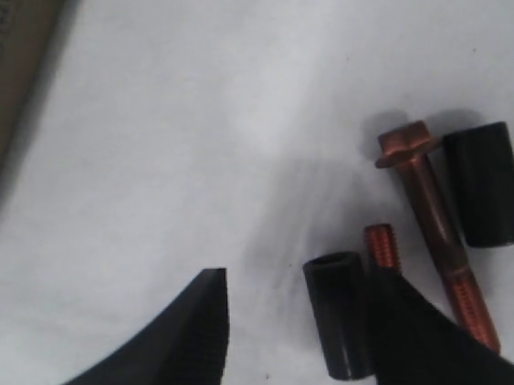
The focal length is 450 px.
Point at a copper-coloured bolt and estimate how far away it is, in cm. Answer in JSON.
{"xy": [406, 146], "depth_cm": 12.9}
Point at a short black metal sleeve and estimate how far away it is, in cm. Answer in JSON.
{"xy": [335, 277], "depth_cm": 12.9}
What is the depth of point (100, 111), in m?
0.151
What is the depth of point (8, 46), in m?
0.135
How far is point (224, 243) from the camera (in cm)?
15.0
